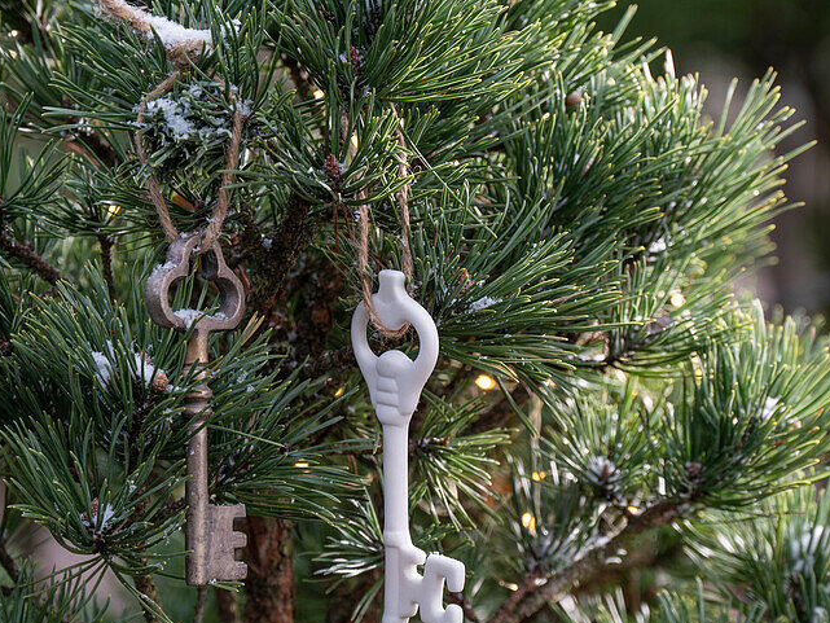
Q: Please tell me the depth of the rusty metal key at pixel <197, 323> as seen from the camera. Give it in mm. Roughly is fine.
A: 583
Q: Please tell me the depth of the white ceramic key ornament at pixel <396, 419> as seen from the camera. Give it in mm. Roughly is fine.
A: 596
Q: Please tell me the depth of the point at <253, 100> as seen from the camera. Give it in mm. Roughly is fine.
A: 591
Q: Please tell me the depth of the point at <705, 336> as seen from the camera. Give it in mm. Roughly is fine.
A: 690
